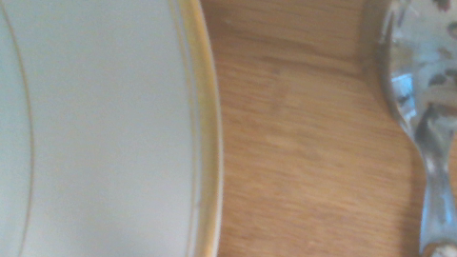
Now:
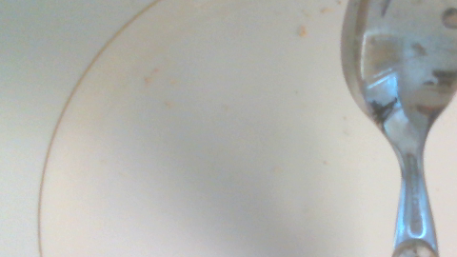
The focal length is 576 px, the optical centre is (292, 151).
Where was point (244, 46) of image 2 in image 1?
out of view
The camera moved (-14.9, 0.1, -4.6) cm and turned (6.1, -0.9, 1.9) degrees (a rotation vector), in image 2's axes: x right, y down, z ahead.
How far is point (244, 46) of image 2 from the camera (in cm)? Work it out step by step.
Same point in image 1: out of view, so can't triangulate
Estimated depth ~ 19.2 cm
